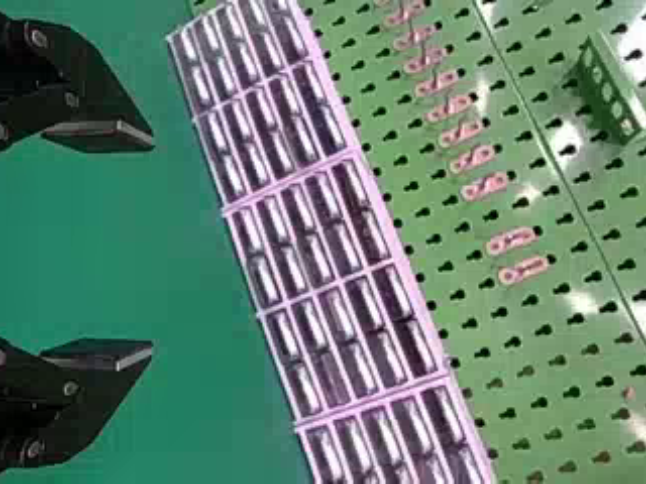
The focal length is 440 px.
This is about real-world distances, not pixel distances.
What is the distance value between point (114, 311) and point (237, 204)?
291 mm

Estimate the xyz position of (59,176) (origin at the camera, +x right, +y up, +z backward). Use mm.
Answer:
(-239, 60, -403)

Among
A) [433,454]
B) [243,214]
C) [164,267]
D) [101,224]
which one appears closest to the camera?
[101,224]

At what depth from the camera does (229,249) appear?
25.61 inches

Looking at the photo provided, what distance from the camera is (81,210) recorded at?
41.6 centimetres

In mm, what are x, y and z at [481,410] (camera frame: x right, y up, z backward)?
(250, -267, -675)

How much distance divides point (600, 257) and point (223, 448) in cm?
59.9

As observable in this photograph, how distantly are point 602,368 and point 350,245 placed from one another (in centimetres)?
42.5

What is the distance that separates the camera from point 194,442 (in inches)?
17.25

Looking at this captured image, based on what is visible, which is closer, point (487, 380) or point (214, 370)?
point (214, 370)

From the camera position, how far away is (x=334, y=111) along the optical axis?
2.094 ft

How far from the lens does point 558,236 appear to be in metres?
0.67

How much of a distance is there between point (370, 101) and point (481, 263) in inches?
13.60

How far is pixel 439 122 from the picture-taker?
0.74 meters

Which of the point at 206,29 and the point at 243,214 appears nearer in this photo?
the point at 243,214

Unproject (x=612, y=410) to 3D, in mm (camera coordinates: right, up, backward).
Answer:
(429, -250, -621)

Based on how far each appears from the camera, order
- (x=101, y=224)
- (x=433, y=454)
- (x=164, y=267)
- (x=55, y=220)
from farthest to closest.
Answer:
(x=433, y=454), (x=164, y=267), (x=101, y=224), (x=55, y=220)

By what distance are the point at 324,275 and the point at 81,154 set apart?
32.9cm

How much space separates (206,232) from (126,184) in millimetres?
145

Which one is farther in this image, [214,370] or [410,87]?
[410,87]

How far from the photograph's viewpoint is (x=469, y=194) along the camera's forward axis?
28.26 inches

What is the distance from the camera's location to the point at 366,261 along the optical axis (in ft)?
2.00

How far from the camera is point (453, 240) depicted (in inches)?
28.27
